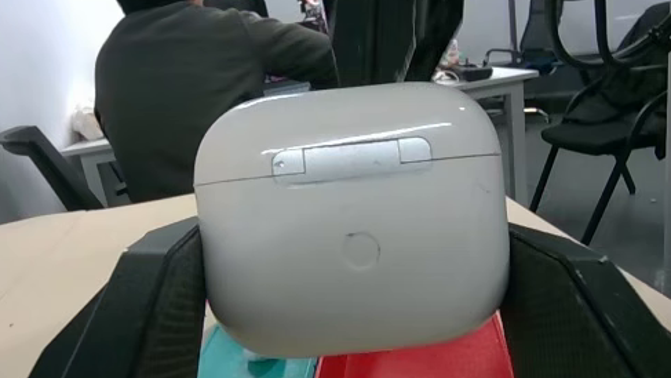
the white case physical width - 0.050 m
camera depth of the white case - 0.088 m
